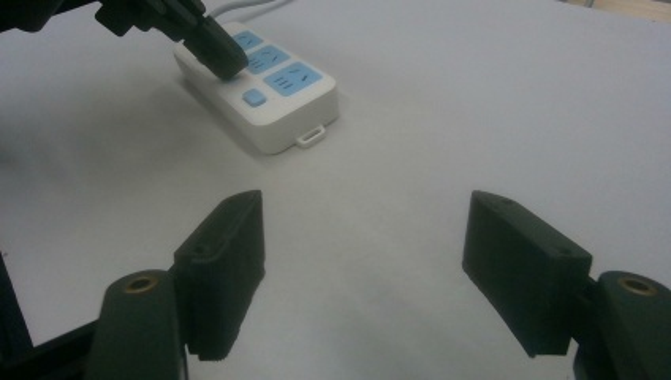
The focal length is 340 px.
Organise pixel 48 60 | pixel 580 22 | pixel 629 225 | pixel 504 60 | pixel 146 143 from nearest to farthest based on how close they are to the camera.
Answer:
pixel 629 225 → pixel 146 143 → pixel 504 60 → pixel 580 22 → pixel 48 60

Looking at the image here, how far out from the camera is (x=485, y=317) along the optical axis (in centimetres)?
15.9

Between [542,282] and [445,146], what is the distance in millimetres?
164

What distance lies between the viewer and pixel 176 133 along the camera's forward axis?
264mm

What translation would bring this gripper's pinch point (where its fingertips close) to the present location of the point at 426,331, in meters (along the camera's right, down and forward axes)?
(0.034, 0.057, 0.046)

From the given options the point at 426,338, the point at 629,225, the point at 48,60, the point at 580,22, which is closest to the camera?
the point at 426,338

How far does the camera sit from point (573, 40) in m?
0.293

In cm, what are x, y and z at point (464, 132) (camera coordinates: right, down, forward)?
(8.9, -4.0, 23.5)

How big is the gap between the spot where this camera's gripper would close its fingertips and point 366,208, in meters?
0.090

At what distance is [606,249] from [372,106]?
0.168m

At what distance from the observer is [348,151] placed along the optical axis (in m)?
0.232

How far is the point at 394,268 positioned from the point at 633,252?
0.121 m

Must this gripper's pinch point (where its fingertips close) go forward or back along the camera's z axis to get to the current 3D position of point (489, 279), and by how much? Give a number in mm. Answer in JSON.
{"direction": "back", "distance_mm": 20}

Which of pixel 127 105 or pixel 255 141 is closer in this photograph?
pixel 255 141

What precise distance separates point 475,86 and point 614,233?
0.459 ft

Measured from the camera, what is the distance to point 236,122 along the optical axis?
0.814 ft

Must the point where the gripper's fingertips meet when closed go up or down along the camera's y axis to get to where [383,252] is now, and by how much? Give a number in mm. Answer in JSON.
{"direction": "down", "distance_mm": 25}

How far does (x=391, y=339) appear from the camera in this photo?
0.516 feet

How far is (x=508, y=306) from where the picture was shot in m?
0.085

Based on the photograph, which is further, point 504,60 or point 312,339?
point 504,60

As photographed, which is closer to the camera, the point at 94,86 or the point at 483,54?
the point at 483,54

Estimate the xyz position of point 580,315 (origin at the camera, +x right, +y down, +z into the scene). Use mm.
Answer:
(51, 26, 71)

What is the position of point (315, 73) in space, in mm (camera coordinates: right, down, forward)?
(-13, -82, 241)

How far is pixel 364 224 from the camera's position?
195mm

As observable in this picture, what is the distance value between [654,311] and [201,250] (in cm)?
8.3

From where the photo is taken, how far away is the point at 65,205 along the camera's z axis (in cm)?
23.0

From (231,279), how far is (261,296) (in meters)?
0.111
